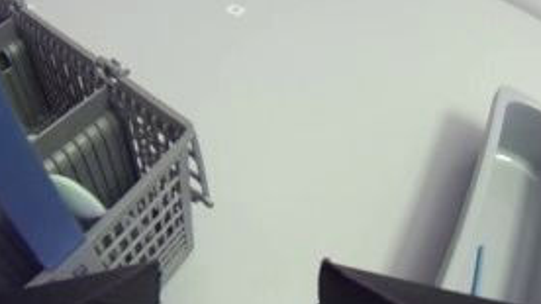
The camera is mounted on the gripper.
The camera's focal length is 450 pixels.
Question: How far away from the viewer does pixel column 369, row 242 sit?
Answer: 29.3 cm

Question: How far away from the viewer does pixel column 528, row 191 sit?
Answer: 32.9 cm

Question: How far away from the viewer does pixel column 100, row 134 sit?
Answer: 22.2 cm

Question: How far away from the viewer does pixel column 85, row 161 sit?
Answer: 22.0 cm

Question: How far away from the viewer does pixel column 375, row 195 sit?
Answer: 31.6 cm

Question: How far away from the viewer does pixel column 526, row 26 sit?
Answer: 49.4 cm

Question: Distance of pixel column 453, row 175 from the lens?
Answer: 33.5 cm

